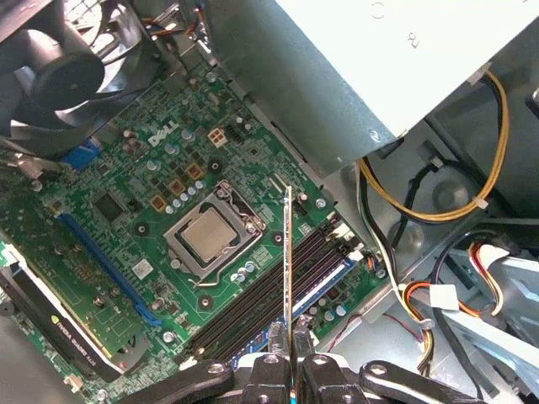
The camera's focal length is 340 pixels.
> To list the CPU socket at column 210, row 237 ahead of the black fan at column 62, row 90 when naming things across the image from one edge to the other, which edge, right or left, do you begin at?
right
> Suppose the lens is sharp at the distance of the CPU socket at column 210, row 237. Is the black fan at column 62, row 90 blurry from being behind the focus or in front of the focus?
in front of the focus
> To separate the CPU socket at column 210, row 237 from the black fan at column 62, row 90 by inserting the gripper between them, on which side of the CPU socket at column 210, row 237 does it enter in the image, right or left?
left
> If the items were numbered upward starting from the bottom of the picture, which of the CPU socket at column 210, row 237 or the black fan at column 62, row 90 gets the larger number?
the black fan
